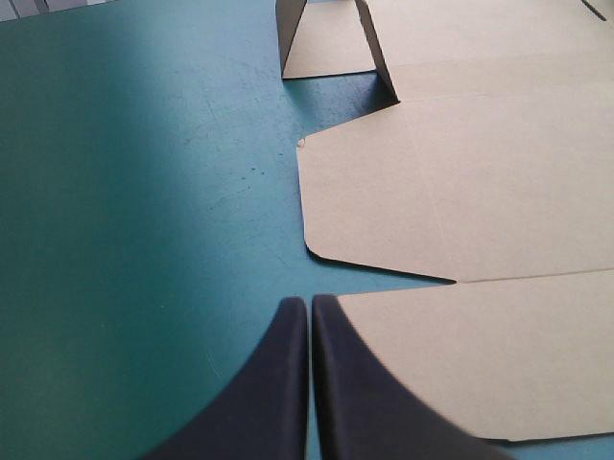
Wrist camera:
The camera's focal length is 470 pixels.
need distance pixel x=351, y=73 to the teal-green cover at pixel x=124, y=192
(in centimeters)
26.5 cm
Of the two, the teal-green cover at pixel x=124, y=192 and pixel x=500, y=286, which is closest to the camera?
pixel x=500, y=286
Compute the depth of pixel x=351, y=73 in camera coordinates. (in centimeters)
51.1 cm
Is the camera more than 12 cm away from pixel x=109, y=421? Yes or no?
yes
